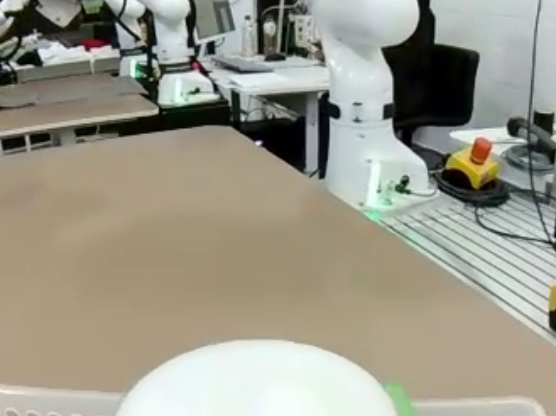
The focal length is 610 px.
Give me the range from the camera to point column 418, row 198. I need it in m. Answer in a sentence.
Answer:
I'd estimate 1.07 metres.
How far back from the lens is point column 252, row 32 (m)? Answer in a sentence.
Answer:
I'd estimate 3.36 metres.
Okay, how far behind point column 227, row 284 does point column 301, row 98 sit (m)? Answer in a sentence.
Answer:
It's 1.98 metres deeper.
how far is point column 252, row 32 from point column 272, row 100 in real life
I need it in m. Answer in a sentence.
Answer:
I get 0.78 metres.
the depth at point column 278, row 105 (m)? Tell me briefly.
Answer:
Estimated at 2.71 metres.
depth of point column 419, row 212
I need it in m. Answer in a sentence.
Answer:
Point column 419, row 212 sits about 1.05 metres away.
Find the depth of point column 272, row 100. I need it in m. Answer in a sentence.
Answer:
That's 2.76 metres.
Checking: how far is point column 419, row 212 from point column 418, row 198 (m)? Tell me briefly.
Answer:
Approximately 0.03 metres.
